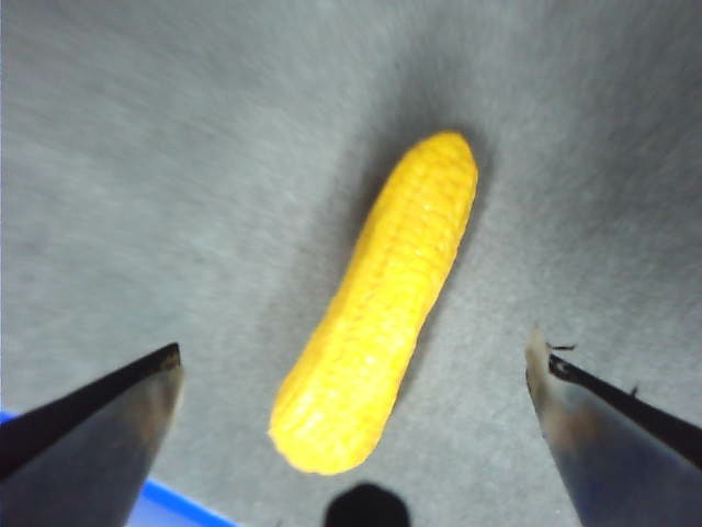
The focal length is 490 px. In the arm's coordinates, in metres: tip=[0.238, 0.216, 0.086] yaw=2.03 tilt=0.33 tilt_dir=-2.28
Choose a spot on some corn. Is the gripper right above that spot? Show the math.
Corn: pixel (378, 302)
Where the gripper would land: (371, 333)
Offset right in the picture ≈ 0.002 m
Offset up in the picture ≈ 0.010 m
Picture right, in the arm's axes = (cos(yaw), sin(yaw)) = (cos(2.03), sin(2.03)) = (-0.443, 0.896)
Picture up, in the arm's axes = (-sin(yaw), cos(yaw)) = (-0.896, -0.443)
Move = offset right * picture right + offset up * picture up = 0.002 * (-0.443, 0.896) + 0.010 * (-0.896, -0.443) = (-0.010, -0.003) m
New position = tip + move = (0.238, 0.216) + (-0.010, -0.003) = (0.228, 0.213) m
Distance to move = sqrt((-0.010)^2 + (-0.003)^2) = 0.010 m
Lined up (within 0.02 m)? 0.010 < 0.02, so yes
